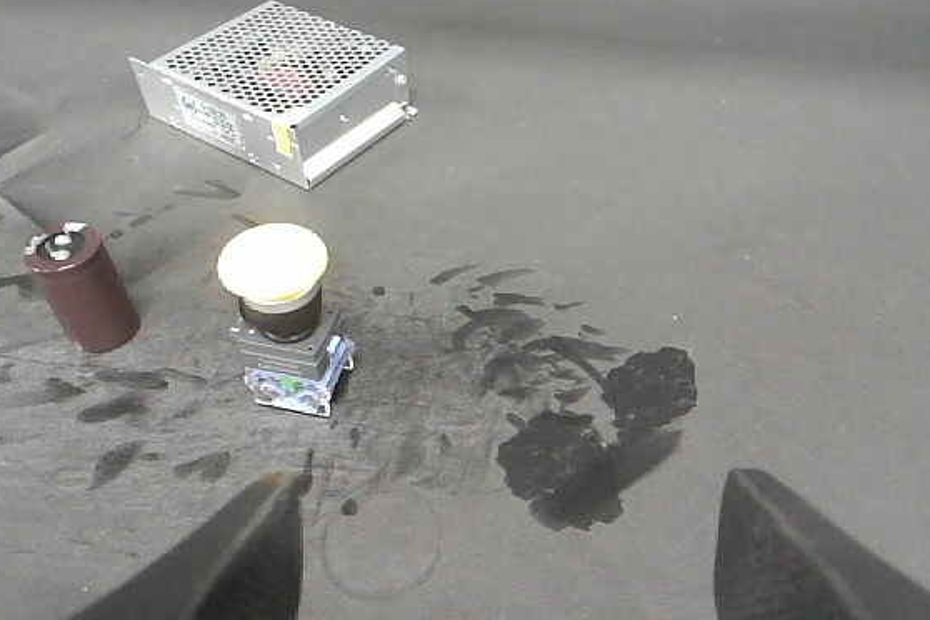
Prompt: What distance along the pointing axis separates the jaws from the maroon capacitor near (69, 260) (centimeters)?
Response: Around 22 centimeters forward.

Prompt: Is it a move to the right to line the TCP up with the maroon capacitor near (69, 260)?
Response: No.

